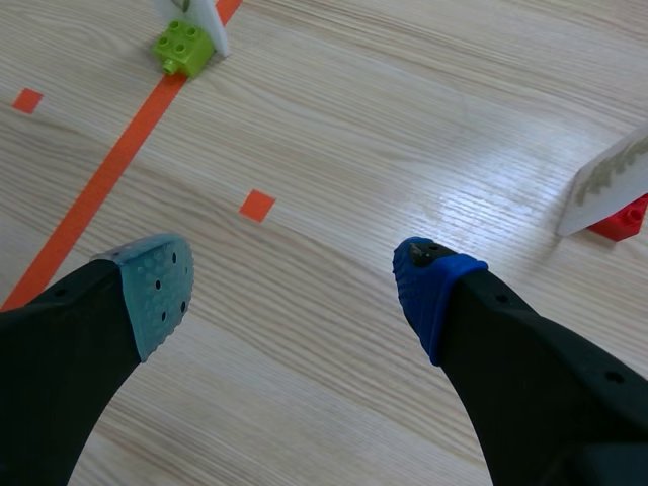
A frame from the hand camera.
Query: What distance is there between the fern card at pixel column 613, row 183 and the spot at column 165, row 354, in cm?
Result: roughly 29.3 centimetres
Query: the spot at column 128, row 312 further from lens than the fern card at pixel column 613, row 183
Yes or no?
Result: no
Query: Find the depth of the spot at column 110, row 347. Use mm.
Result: roughly 98 millimetres
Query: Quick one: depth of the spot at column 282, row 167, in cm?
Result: roughly 29.6 centimetres
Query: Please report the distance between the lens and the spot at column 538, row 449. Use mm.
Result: roughly 76 millimetres
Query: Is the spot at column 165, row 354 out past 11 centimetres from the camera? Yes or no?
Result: yes
